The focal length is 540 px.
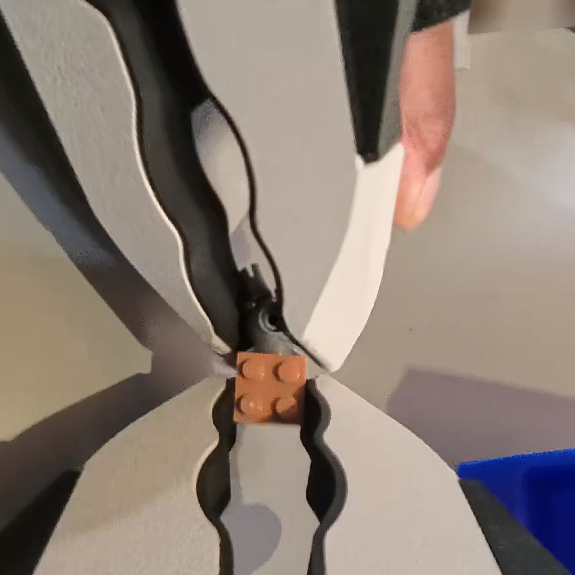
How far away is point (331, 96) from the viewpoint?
0.093 metres

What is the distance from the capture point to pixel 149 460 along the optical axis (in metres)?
0.092

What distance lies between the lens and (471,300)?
0.836ft

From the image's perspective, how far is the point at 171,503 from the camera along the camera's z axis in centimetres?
8.1

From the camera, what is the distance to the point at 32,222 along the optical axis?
0.152 metres

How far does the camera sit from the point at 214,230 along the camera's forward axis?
129 millimetres
